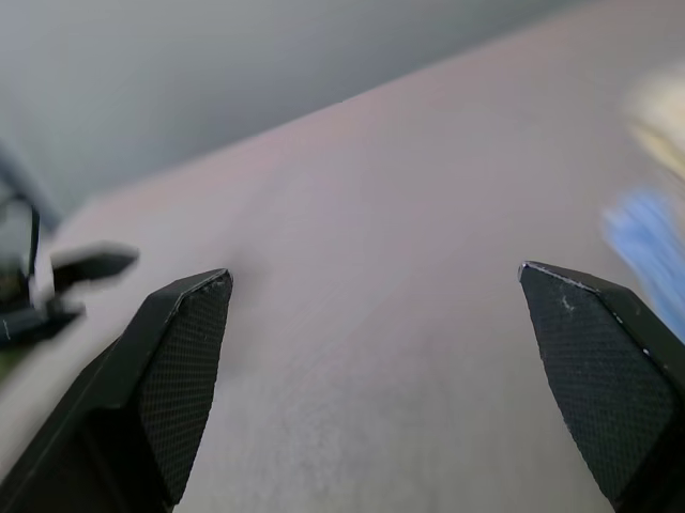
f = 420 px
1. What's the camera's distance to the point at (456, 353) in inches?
~9.4 inches.
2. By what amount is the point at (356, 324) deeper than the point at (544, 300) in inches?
~8.1 inches.
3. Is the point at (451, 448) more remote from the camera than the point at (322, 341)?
No.
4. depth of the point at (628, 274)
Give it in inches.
~8.8 inches.
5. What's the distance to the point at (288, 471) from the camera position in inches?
~9.2 inches.
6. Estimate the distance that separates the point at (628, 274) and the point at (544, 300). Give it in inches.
~6.9 inches.
